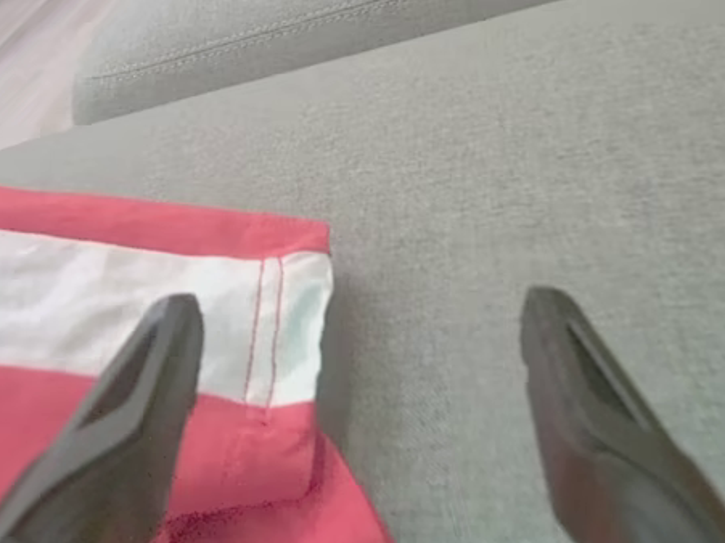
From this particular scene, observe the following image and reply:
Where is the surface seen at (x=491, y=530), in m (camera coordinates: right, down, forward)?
(0.025, 0.050, 0.155)

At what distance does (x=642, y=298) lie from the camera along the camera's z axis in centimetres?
18.4

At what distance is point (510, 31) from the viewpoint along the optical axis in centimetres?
33.4

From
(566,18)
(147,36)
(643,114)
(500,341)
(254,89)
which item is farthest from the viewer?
(147,36)

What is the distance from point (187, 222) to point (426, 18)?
1.190 ft

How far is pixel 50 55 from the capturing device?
1.82 metres

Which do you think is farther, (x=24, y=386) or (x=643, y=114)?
(x=643, y=114)

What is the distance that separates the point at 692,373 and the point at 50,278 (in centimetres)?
14.6

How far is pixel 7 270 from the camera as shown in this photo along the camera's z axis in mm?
190

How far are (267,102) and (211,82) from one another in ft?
0.76

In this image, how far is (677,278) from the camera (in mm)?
185

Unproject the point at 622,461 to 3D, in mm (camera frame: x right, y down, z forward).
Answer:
(25, 19, 78)

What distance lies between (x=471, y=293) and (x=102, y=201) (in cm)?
10.1

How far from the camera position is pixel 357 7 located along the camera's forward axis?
0.53 m

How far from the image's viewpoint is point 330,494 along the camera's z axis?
0.527ft

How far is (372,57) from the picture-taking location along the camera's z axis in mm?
364

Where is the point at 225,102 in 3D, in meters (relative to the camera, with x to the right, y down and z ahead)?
(-0.066, -0.081, 0.375)

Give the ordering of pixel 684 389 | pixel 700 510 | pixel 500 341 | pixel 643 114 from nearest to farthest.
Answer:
pixel 700 510
pixel 684 389
pixel 500 341
pixel 643 114

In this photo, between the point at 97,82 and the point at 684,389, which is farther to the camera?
the point at 97,82

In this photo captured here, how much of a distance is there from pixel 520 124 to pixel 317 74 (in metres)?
0.14

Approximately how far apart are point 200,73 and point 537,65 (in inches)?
13.33

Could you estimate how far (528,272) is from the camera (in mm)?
202

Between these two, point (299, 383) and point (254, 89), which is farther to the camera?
point (254, 89)
